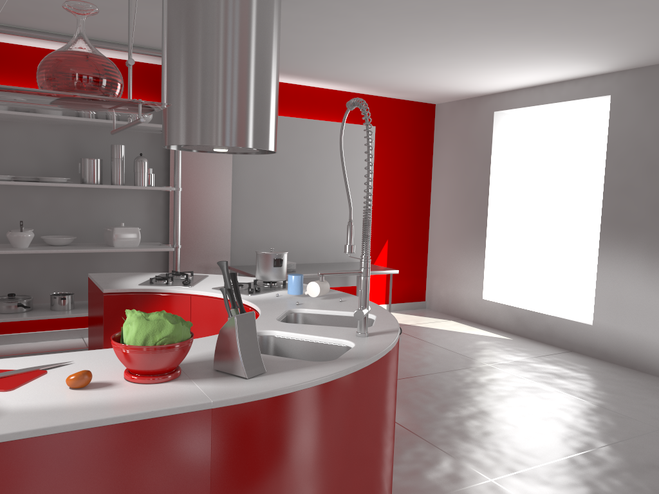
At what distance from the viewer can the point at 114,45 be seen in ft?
15.3

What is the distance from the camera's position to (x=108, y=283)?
3.20 m

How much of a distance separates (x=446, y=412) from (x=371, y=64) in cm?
307

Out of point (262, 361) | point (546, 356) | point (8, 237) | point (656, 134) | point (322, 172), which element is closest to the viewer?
point (262, 361)

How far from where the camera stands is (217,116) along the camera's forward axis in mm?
2941

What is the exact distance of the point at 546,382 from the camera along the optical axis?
4.52m

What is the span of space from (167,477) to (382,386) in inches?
33.3

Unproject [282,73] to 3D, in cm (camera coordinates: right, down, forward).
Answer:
(-47, -172, 564)

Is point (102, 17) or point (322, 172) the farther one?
point (322, 172)

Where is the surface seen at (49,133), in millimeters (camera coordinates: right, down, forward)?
(-2351, -953, 4787)

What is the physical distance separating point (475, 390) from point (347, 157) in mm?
2988

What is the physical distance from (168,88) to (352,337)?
1736 millimetres

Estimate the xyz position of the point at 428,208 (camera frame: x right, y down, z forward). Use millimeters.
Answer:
(1267, -488, 7272)

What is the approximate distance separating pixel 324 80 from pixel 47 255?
10.3ft

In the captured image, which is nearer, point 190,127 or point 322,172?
point 190,127

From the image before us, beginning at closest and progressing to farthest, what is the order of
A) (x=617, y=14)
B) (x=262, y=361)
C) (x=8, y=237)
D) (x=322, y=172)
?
(x=262, y=361)
(x=617, y=14)
(x=8, y=237)
(x=322, y=172)

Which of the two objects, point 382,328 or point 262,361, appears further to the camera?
point 382,328

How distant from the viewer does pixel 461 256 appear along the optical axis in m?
6.80

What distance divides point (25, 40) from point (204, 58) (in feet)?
8.87

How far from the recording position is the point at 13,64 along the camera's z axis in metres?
4.87

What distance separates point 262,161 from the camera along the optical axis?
5.76 meters

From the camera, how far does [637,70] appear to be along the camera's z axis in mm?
4899

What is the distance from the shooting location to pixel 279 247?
5.95 metres
